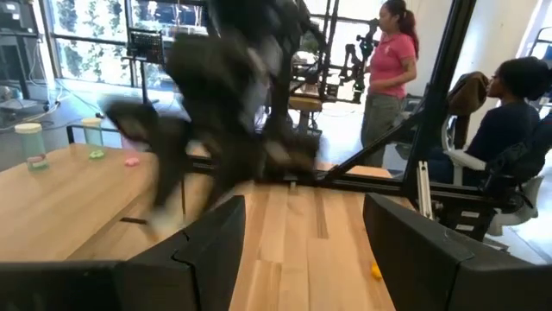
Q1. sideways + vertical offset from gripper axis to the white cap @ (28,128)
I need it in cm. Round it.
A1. left by 35, then down by 3

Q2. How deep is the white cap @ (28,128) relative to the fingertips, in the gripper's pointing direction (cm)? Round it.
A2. 27

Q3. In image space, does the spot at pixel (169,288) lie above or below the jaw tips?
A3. below

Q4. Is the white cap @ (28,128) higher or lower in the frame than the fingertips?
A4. higher

